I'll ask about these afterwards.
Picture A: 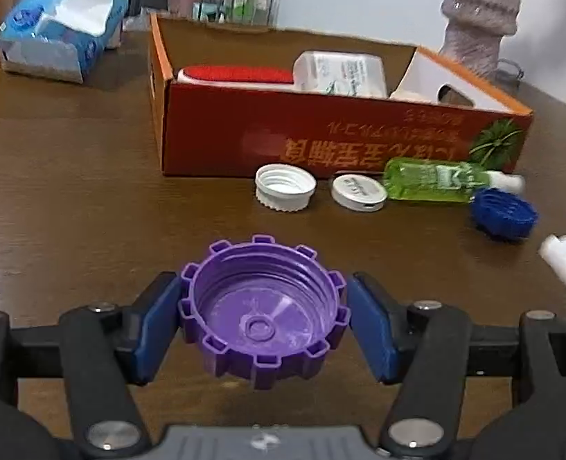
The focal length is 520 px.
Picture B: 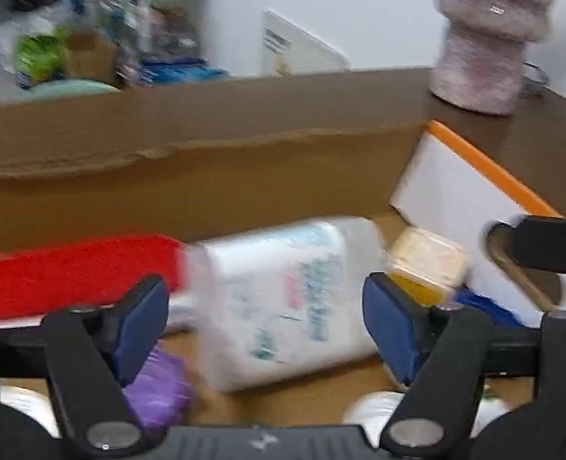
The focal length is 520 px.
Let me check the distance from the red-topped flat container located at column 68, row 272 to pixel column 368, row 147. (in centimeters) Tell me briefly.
19.0 cm or so.

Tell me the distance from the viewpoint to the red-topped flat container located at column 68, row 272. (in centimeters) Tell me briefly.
Roughly 23.4 cm.

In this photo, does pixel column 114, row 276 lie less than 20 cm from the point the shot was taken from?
No.

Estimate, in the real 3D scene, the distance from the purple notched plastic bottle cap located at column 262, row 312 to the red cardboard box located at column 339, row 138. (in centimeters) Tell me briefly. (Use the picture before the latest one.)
About 24.7 cm.

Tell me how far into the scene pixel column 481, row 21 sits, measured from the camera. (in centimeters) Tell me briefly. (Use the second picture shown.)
47.2 cm.

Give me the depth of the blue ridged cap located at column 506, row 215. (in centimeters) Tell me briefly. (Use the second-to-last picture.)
36.6 cm.

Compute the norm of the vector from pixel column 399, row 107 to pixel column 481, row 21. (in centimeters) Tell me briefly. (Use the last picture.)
Somewhere around 12.7 cm.

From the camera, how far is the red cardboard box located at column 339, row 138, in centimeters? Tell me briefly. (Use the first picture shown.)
Looks like 37.8 cm.

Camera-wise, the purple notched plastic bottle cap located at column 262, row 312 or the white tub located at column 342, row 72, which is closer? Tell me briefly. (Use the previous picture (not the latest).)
The nearer one is the purple notched plastic bottle cap.

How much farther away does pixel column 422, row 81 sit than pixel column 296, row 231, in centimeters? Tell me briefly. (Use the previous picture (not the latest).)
The gap is 24.9 cm.

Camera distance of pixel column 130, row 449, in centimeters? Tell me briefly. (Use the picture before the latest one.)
Close to 6.1 cm.

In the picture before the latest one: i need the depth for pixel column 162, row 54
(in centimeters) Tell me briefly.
36.5 cm from the camera.

